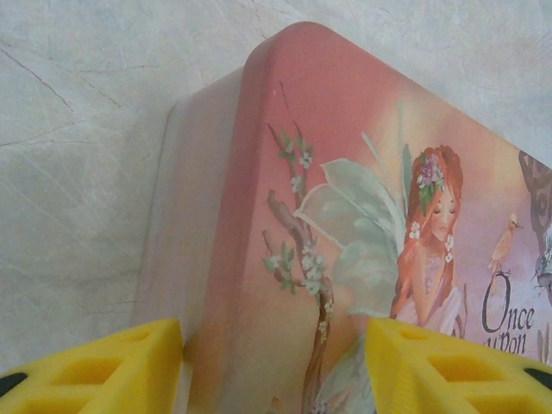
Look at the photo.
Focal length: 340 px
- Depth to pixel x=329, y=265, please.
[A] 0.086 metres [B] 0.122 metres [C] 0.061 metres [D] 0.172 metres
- [A]
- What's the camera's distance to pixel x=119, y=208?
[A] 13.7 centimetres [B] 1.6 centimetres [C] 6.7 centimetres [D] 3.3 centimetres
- [A]
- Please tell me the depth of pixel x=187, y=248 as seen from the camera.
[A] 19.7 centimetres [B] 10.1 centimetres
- [B]
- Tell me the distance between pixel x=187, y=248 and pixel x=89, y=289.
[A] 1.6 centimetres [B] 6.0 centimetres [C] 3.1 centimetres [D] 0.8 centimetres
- [B]
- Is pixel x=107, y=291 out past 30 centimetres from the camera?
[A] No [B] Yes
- [A]
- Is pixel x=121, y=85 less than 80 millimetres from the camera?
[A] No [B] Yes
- [A]
